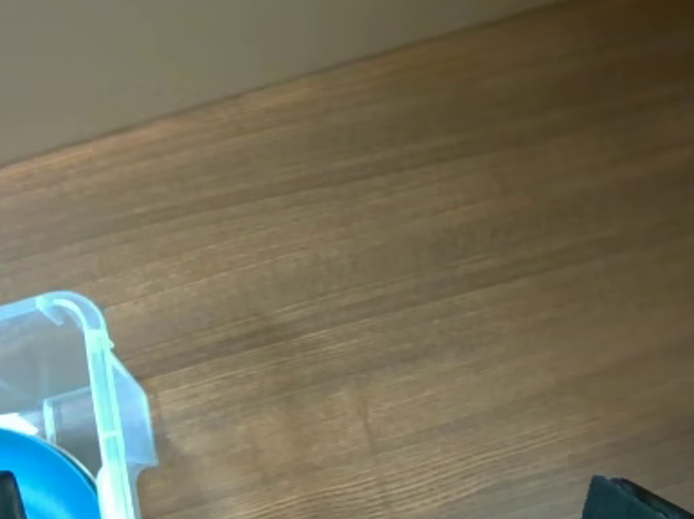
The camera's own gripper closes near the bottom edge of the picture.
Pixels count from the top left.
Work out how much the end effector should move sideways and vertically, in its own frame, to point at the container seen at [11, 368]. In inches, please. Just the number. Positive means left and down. (+7.7, +5.1)
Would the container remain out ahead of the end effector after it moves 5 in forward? Yep.
